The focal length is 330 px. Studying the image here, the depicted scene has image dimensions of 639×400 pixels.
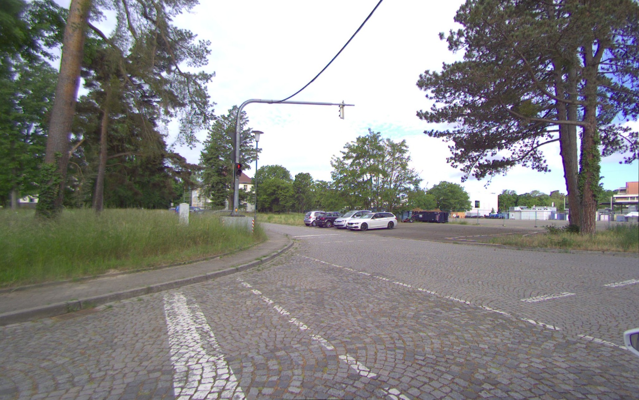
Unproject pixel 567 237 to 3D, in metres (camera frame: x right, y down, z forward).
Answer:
(10.87, 1.48, 14.51)

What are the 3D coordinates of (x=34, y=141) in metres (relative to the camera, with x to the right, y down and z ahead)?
(-49.89, -10.16, 56.87)

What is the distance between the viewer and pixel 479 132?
19.3m

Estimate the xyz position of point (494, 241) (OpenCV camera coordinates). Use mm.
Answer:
(8195, 1767, 15595)

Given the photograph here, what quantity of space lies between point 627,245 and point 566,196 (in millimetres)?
5674

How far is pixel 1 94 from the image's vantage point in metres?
50.6

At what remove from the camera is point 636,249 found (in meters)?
12.9

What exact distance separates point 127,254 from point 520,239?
15500 mm

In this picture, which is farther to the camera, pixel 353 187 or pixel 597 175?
pixel 353 187

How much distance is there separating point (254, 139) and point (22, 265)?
12.3m

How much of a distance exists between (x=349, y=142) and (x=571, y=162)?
23829 millimetres

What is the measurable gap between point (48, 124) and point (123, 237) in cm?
522

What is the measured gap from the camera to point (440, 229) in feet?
80.3

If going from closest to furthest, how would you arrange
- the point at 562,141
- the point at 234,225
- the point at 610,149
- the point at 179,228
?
1. the point at 179,228
2. the point at 234,225
3. the point at 562,141
4. the point at 610,149

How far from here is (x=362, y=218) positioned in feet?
86.7

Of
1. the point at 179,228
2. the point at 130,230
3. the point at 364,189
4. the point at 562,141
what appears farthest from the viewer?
the point at 364,189

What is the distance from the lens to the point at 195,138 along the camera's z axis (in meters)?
11.6

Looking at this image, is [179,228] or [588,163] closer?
[179,228]

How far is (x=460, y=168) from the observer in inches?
948

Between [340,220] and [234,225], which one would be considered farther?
[340,220]

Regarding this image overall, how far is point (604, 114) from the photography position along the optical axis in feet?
59.0

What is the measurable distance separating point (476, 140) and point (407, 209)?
2368 cm

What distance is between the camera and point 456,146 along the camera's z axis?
21938mm
